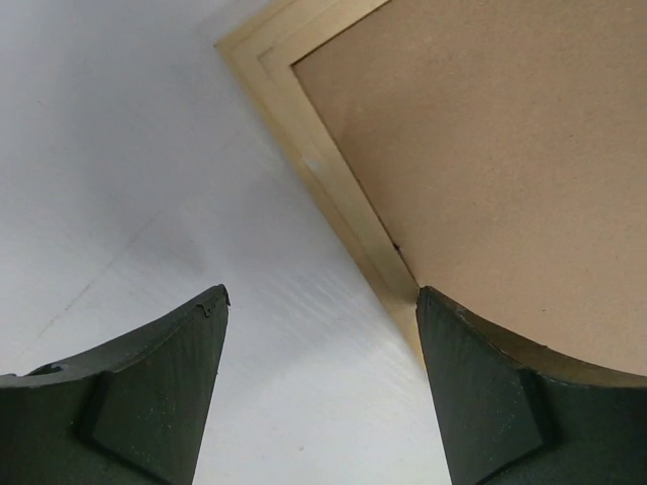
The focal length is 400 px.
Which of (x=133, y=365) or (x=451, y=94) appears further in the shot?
(x=451, y=94)

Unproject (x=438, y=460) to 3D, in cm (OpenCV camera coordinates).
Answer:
(6.7, 11.6, 21.9)

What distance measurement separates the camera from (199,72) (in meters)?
0.124

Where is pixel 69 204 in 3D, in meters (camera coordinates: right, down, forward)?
(-0.089, -0.016, 0.142)

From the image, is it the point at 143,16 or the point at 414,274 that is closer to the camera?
the point at 143,16

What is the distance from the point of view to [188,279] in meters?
0.159

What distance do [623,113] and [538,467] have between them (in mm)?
119

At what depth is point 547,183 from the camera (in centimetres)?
14.0

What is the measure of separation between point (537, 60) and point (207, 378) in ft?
0.468

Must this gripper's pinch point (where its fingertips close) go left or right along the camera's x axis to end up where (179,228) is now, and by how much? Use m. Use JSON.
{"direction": "left", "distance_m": 0.050}

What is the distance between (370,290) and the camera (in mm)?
163

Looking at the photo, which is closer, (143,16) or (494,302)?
(143,16)

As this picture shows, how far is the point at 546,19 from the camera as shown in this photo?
11.6 centimetres

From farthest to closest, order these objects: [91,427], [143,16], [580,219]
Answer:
1. [580,219]
2. [143,16]
3. [91,427]

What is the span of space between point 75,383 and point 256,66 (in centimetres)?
10.0

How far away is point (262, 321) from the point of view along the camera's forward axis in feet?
0.558

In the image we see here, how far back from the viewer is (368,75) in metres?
0.123

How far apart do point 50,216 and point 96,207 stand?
0.057 feet

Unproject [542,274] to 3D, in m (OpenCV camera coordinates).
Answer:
(0.090, 0.010, 0.158)

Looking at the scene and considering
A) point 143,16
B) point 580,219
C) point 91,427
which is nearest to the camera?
point 91,427

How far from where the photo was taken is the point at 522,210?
0.475ft

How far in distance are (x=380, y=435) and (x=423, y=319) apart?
9.6 centimetres

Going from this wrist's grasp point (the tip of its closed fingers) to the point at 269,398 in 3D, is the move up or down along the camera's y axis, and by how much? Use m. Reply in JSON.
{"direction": "down", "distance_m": 0.054}

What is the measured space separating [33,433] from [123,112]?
104mm

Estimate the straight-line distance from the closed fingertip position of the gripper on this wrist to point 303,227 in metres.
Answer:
0.026

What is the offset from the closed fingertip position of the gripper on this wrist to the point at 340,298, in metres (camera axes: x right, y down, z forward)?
(0.011, 0.003, 0.016)

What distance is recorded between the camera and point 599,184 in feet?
0.459
